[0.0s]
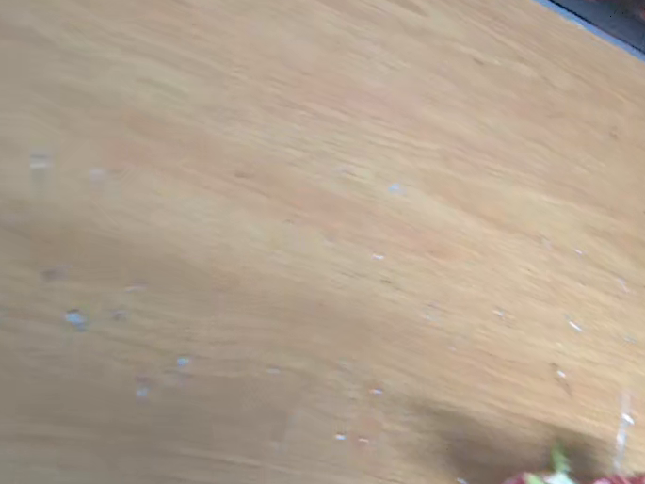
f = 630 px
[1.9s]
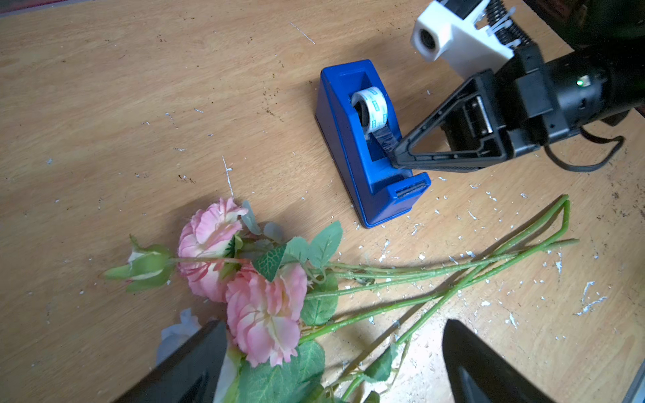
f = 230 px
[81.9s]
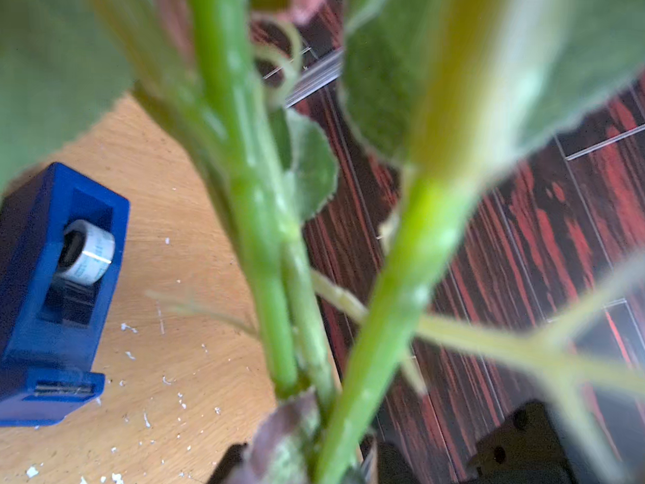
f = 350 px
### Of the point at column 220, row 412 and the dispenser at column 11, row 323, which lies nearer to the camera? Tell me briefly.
That would be the dispenser at column 11, row 323.

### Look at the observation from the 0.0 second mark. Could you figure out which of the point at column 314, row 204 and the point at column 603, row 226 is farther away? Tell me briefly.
That would be the point at column 603, row 226.

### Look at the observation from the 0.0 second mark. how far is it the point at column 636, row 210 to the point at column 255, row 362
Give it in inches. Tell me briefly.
Roughly 10.3 inches in a straight line.

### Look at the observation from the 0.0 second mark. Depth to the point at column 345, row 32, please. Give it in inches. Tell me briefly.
Looks like 14.9 inches.

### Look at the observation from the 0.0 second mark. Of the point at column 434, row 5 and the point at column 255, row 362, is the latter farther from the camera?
nope

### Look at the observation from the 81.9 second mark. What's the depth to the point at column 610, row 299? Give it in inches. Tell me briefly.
Maybe 21.8 inches.

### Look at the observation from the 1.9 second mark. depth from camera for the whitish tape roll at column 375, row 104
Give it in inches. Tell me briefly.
The whitish tape roll at column 375, row 104 sits about 8.1 inches away.

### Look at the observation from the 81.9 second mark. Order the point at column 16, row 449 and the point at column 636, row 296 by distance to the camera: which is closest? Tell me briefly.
Pretty sure it's the point at column 16, row 449.

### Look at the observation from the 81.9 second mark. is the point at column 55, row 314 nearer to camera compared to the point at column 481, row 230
yep

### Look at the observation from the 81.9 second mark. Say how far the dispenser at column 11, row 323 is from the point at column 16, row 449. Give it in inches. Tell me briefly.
Estimated: 3.4 inches.

